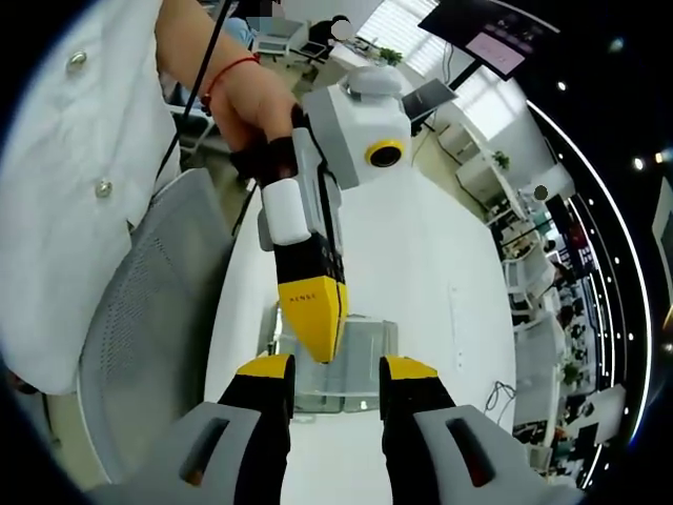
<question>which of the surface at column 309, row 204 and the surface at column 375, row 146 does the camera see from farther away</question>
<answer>The surface at column 375, row 146.</answer>
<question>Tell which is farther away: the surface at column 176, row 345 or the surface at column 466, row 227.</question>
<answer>The surface at column 466, row 227.</answer>
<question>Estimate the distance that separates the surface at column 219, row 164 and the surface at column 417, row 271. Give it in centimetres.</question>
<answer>123.9 centimetres.</answer>
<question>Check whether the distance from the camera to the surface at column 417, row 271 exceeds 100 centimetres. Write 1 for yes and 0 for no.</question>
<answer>0</answer>
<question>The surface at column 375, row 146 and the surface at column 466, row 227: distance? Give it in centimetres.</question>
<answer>91.7 centimetres.</answer>
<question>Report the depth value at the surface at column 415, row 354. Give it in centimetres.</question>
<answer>43.4 centimetres.</answer>
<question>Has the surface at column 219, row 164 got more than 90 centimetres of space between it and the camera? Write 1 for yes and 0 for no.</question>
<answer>1</answer>
